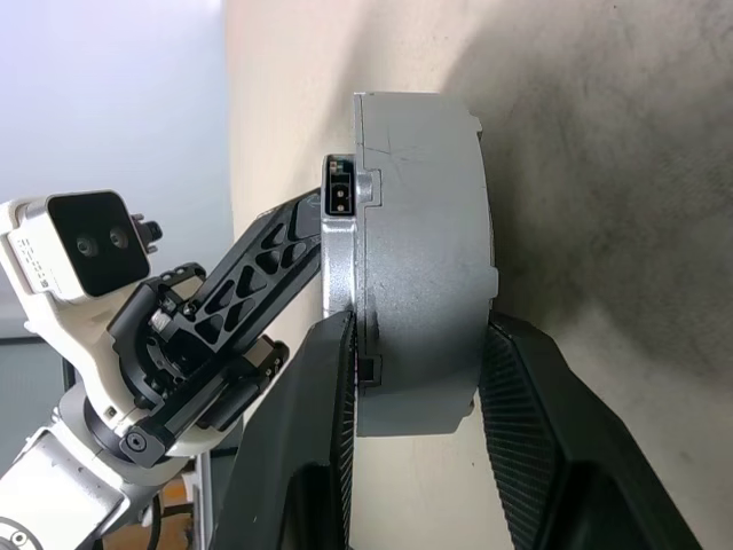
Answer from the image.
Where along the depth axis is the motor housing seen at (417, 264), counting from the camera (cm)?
8.6 cm.
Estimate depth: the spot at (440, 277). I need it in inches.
3.4 in.
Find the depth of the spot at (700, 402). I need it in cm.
7.8 cm.
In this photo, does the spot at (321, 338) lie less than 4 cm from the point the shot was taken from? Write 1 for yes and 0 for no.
0
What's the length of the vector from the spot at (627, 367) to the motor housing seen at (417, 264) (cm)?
4.7 cm.
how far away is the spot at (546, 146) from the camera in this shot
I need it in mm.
106 mm.
